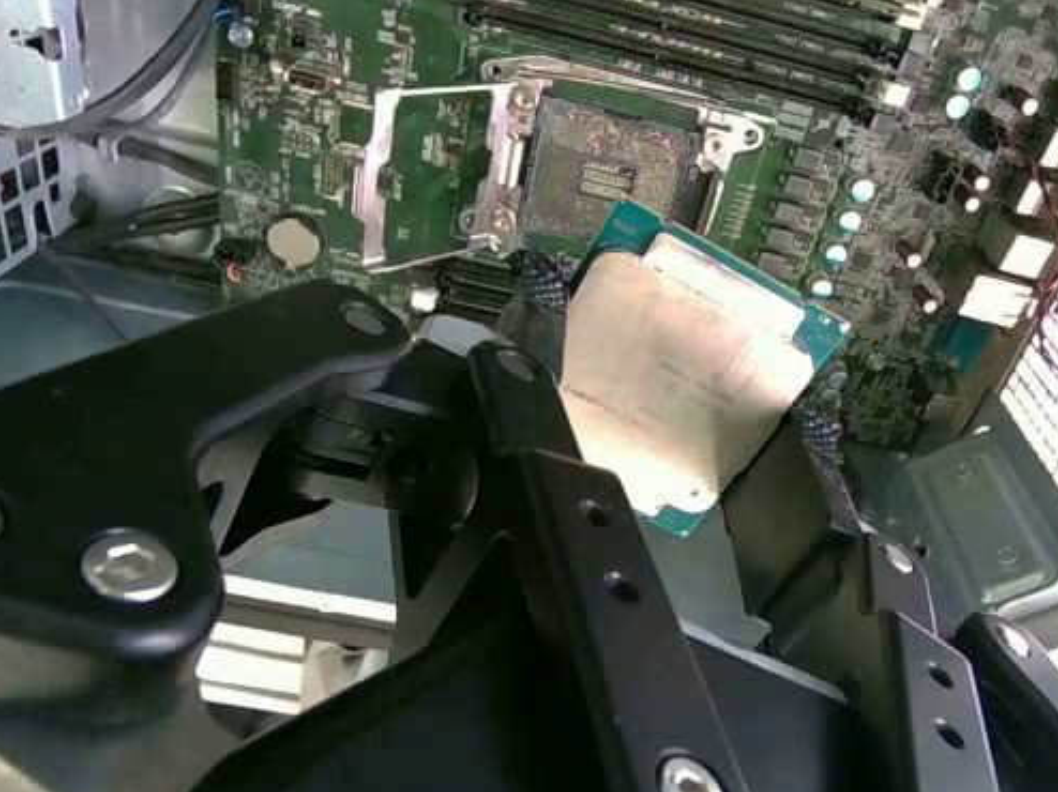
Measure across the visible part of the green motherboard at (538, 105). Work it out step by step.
Actual span ≈ 28.0 cm
Edges: (224, 47), (995, 190)
Span in the image = √((995 − 224)² + (190 − 47)²) = 784 px
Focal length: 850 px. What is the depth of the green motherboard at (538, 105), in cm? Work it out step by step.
Depth = focal length × actual span / span in the image = 850 × 28.0 / 784 = 30.4 cm
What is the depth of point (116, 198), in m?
0.34
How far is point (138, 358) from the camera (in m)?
0.08
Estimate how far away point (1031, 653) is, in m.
0.11
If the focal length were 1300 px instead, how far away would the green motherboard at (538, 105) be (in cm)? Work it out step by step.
Depth = focal length × actual span / span in the image = 1300 × 28.0 / 784 = 46.4 cm
